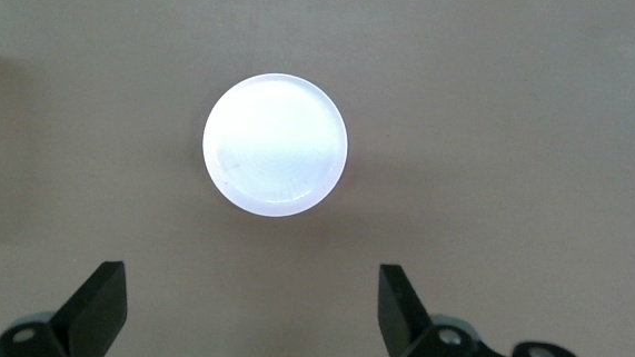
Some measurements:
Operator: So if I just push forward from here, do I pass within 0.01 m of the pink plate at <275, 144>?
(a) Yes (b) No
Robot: (b) No
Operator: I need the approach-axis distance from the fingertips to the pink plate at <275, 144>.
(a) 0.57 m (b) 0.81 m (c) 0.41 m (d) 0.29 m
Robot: (c) 0.41 m
